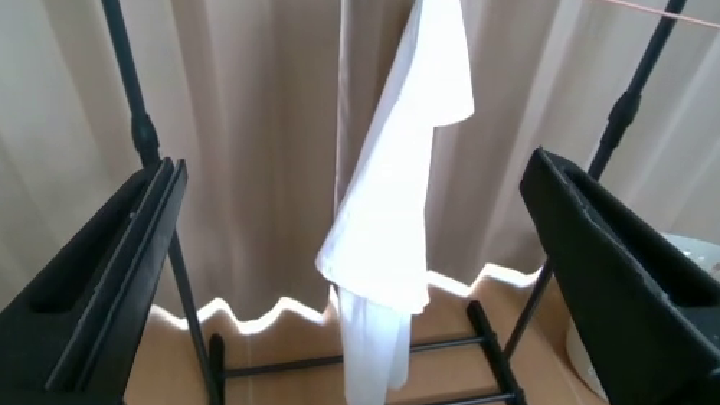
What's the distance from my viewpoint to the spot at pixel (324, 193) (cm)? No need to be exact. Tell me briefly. The spot at pixel (324, 193) lies at roughly 110 cm from the camera.
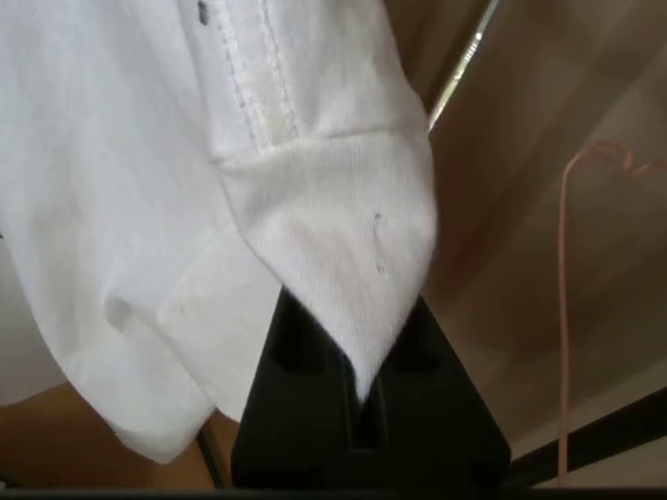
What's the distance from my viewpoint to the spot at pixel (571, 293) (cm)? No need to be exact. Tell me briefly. The spot at pixel (571, 293) lies at roughly 56 cm from the camera.
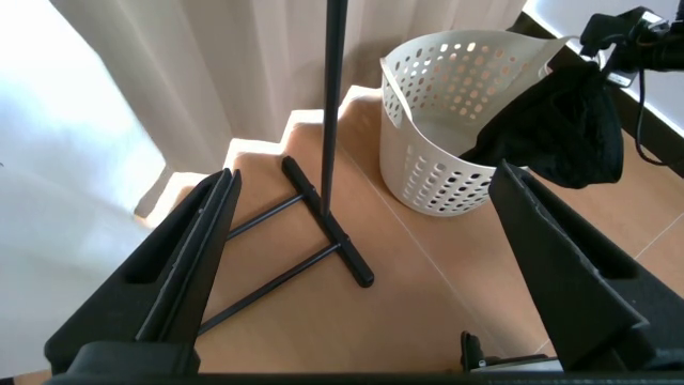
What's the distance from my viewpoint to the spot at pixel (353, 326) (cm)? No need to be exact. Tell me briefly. The spot at pixel (353, 326) lies at roughly 80 cm from the camera.
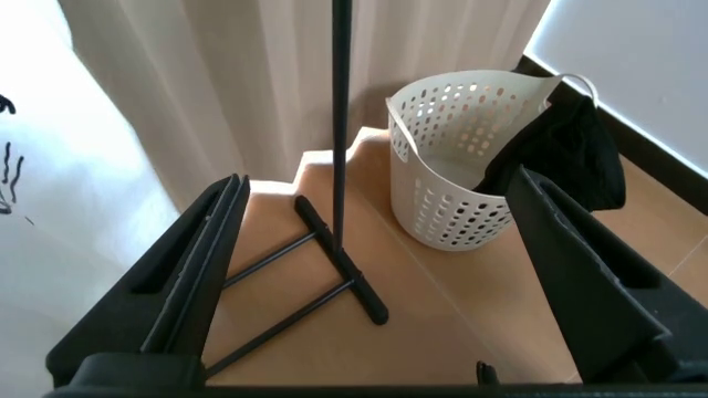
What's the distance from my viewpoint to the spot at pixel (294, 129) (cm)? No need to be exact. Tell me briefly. The spot at pixel (294, 129) lies at roughly 94 cm from the camera.
